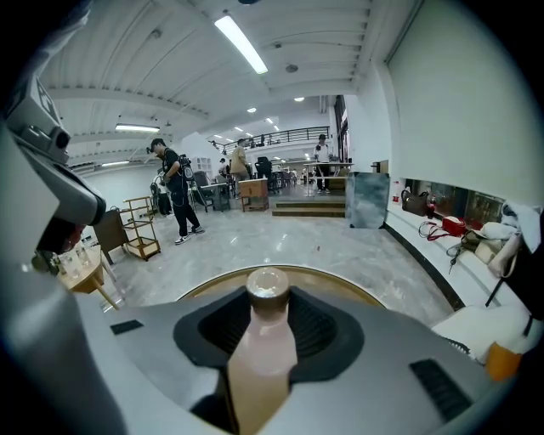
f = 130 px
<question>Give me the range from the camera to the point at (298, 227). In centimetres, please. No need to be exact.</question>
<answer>190 centimetres from the camera.</answer>
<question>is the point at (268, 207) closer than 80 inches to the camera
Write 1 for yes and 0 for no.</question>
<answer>0</answer>
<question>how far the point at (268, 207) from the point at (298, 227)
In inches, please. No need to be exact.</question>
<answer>Looks like 59 inches.</answer>
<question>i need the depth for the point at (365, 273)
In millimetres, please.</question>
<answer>About 862 millimetres from the camera.</answer>
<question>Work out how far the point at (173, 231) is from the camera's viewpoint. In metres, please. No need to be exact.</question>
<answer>That's 2.19 metres.</answer>
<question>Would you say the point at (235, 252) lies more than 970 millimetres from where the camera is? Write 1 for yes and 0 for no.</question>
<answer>1</answer>
